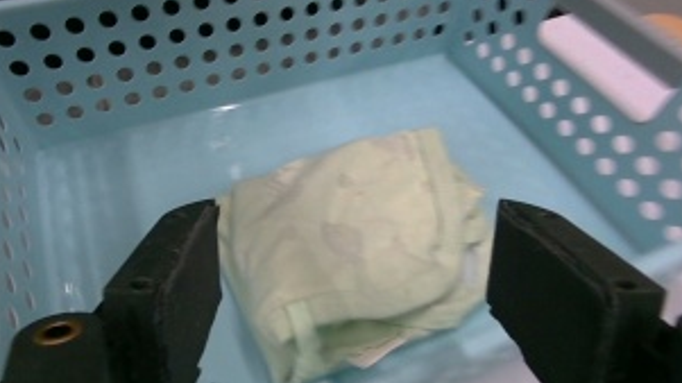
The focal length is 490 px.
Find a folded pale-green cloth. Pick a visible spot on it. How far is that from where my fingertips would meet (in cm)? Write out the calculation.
Where the fingertips would meet: at (350, 230), depth ≈ 11.2 cm
Folded pale-green cloth: at (354, 245), depth ≈ 20.9 cm
Forward = object depth - fingertip depth = 20.9 - 11.2 = 9.7 cm
Right of the fingertips ≈ 0.9 cm
Down from the fingertips ≈ 1.2 cm
Total distance = √(forward² + right² + down²) = √(9.7² + 0.9² + 1.2²) = 9.8 cm
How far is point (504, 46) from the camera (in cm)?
28.8
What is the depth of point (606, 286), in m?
0.070
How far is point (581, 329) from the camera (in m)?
0.073
